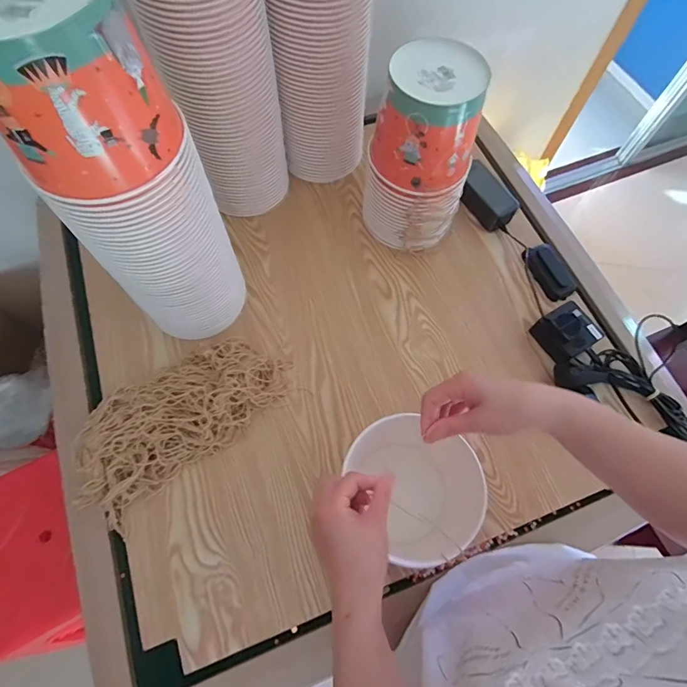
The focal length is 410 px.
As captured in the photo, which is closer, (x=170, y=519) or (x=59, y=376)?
(x=170, y=519)

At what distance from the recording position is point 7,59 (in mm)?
296

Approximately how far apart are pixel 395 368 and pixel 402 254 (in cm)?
21.9

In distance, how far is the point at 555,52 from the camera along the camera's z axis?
127.8 cm

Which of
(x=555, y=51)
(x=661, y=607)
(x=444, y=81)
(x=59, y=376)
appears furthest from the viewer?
(x=555, y=51)

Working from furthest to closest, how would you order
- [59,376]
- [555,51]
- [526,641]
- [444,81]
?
[555,51], [59,376], [444,81], [526,641]

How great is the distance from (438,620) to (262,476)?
289 millimetres

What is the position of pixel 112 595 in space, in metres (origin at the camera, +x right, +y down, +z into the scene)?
(-0.301, 0.329, 0.541)

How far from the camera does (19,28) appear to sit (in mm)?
299

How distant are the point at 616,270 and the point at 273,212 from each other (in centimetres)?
190.9

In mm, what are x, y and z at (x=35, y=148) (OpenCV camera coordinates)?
(-258, -163, 347)

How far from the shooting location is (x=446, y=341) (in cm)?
68.9

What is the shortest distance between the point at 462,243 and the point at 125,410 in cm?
61.8

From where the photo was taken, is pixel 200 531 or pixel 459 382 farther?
pixel 200 531

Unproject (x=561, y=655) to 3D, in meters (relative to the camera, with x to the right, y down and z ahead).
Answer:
(0.145, 0.208, 0.276)

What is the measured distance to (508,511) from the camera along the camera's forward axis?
0.586 metres

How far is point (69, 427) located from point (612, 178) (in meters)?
2.295

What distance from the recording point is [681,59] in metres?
1.802

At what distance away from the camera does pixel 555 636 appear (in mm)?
299

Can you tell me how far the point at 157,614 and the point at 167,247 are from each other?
46.3 centimetres

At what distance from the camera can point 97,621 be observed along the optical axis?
53.1cm

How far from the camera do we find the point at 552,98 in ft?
4.516

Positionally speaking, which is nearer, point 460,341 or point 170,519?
point 170,519
